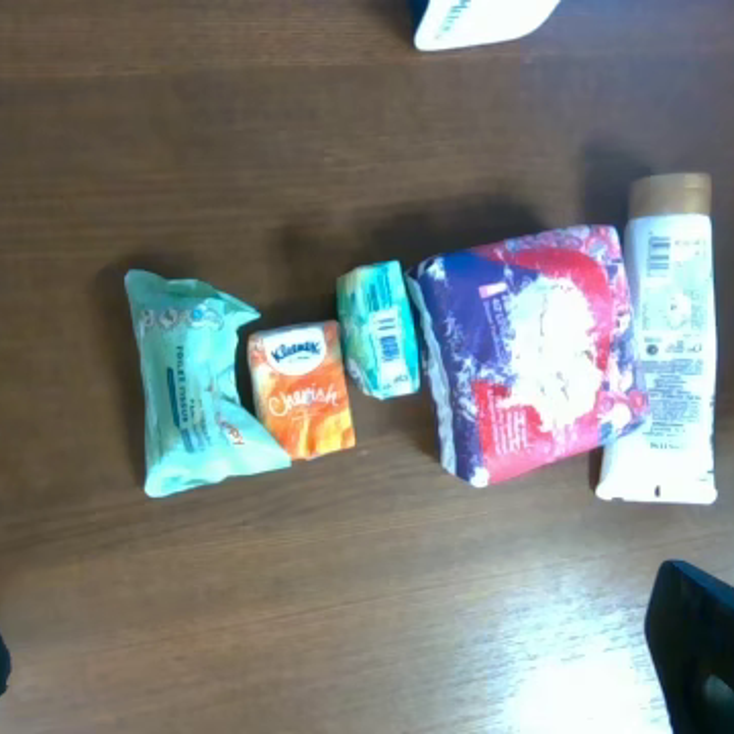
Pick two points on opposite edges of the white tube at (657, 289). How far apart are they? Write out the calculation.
Actual span: about 21.1 cm
Edge pixels: (657, 176), (657, 500)
Span in pixels = 500 - 176 = 324 px
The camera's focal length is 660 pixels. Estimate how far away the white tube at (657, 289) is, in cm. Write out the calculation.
Distance from the camera = focal length * actual span / span in pixels = 660 * 21.1 / 324 = 43.0 cm
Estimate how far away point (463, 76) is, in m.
0.425
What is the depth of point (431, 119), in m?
0.421
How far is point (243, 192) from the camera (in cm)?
39.8
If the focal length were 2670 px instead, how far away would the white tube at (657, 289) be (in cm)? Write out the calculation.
Distance from the camera = focal length * actual span / span in pixels = 2670 * 21.1 / 324 = 173.9 cm
